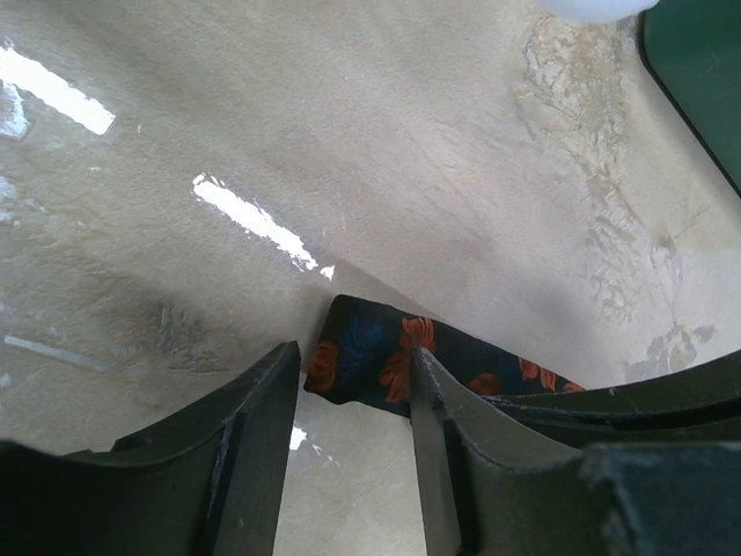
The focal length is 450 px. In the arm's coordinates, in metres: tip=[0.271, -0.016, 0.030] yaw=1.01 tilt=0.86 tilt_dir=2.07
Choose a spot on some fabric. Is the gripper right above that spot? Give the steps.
Fabric: pixel (361, 361)
Where the gripper would land: (331, 345)
Error right in the image ~ 0.012 m
Error up in the image ~ -0.008 m
Image right, in the arm's axes = (cos(yaw), sin(yaw)) = (cos(1.01), sin(1.01)) = (0.532, 0.847)
Image up, in the arm's axes = (-sin(yaw), cos(yaw)) = (-0.847, 0.532)
Move = error right * image right + error up * image up = 0.012 * (0.532, 0.847) + (-0.008) * (-0.847, 0.532) = (0.013, 0.006) m
New position = tip + move = (0.271, -0.016) + (0.013, 0.006) = (0.284, -0.010) m
Length of the move = sqrt(0.013**2 + 0.006**2) = 0.014 m
Lined up (within 0.02 m)? 0.014 < 0.02, so yes
